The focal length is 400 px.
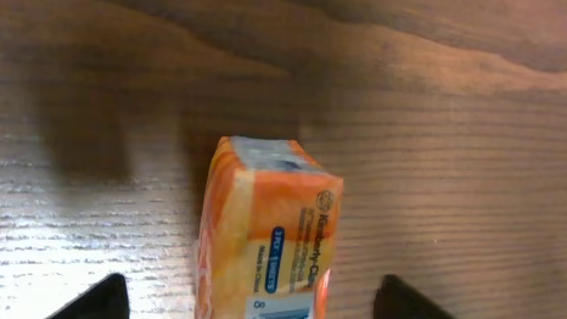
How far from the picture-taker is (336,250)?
0.154 metres

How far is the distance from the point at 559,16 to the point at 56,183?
19.8 centimetres

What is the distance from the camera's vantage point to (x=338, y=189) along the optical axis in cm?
8.6

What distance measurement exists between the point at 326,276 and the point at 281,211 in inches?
0.80

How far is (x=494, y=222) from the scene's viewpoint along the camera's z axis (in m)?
0.183

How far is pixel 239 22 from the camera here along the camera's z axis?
12.0 cm

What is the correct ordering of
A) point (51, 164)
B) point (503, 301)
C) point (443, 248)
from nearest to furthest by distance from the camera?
1. point (51, 164)
2. point (443, 248)
3. point (503, 301)

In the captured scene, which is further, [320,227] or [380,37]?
[380,37]

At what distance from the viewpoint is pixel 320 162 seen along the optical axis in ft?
0.465

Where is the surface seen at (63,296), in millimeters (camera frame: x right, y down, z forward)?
(-69, 43, 118)

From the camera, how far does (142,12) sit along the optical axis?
0.109 metres

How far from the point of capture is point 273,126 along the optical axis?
13.2 centimetres

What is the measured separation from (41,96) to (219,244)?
6.7 cm

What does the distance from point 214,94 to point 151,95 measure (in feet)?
0.063

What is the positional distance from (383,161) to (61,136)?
0.110 metres

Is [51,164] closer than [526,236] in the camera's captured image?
Yes

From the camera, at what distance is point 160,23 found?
0.112 m

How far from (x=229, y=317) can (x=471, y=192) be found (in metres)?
0.127

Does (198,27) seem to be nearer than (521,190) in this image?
Yes

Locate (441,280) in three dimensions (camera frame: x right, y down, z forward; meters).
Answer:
(0.068, 0.053, 0.179)

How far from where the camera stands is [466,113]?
162 mm

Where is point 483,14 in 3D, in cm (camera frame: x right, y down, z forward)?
(7.5, -5.5, 15.4)

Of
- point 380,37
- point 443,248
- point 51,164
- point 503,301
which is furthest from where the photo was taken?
point 503,301
